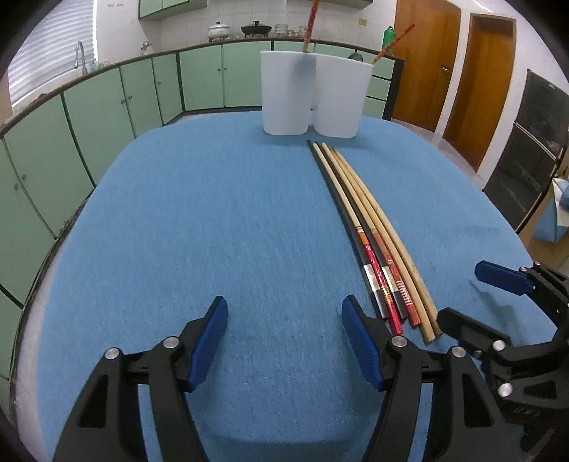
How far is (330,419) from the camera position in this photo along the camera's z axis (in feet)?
0.27

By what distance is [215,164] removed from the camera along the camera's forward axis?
222mm

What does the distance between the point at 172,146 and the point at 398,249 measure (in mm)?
300

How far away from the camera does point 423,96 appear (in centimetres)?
179.3

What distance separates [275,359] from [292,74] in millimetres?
283

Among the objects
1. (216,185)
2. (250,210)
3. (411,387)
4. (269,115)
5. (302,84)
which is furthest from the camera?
(269,115)

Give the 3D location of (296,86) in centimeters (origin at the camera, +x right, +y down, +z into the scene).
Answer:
(1.5, -19.2, 22.0)

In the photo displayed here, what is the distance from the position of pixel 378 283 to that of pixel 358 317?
0.162ft

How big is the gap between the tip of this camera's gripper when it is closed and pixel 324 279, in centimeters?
2.9

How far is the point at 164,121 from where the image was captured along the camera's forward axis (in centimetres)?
153.0

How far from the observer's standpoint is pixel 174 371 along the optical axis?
5.9 cm

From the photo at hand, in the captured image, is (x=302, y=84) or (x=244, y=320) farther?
(x=302, y=84)

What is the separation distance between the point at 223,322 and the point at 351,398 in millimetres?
81

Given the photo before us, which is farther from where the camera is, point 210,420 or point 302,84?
point 302,84

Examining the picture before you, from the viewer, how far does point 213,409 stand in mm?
83

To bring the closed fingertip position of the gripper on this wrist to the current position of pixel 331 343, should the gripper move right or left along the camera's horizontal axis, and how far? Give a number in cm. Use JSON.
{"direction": "right", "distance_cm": 2.7}

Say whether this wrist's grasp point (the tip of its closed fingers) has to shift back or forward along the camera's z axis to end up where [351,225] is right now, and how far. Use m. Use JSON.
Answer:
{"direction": "forward", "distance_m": 0.036}

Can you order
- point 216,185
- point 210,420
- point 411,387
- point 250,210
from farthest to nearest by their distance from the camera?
point 216,185
point 250,210
point 210,420
point 411,387

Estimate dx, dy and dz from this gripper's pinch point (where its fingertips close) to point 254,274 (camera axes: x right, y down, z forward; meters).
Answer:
(-0.019, -0.014, 0.008)

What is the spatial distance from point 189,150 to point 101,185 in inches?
5.21

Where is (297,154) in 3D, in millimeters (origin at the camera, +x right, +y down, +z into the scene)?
(16, -102, 241)

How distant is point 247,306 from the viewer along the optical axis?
124 mm

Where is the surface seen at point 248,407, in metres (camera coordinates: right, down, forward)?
(-0.018, 0.084, 0.086)

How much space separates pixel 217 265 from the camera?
14.1cm

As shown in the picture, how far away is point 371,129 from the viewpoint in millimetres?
329

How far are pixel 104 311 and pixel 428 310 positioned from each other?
8.86 inches

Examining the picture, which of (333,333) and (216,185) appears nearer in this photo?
(333,333)
